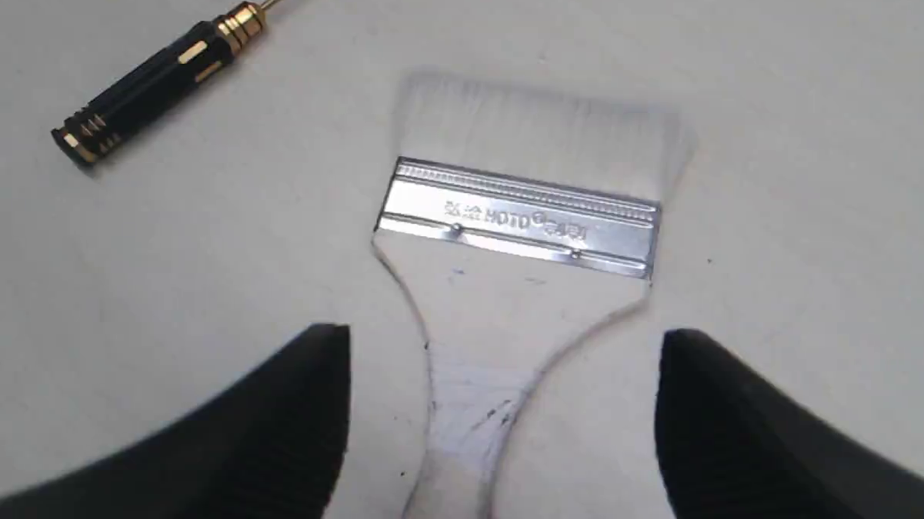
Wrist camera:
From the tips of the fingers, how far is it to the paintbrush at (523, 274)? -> 111 millimeters.
